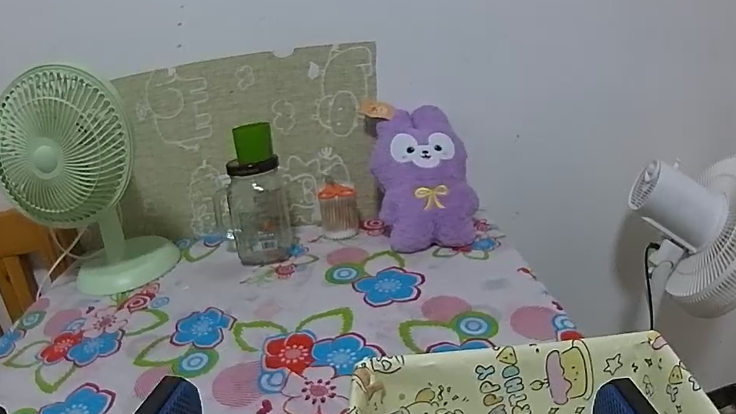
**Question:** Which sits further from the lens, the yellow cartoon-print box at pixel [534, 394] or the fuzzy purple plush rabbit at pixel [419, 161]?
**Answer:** The fuzzy purple plush rabbit, it's more distant.

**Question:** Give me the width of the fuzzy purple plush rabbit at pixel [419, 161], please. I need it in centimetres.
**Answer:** Close to 12.0 cm.

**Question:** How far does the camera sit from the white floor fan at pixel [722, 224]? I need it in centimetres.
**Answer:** Maybe 62.4 cm.

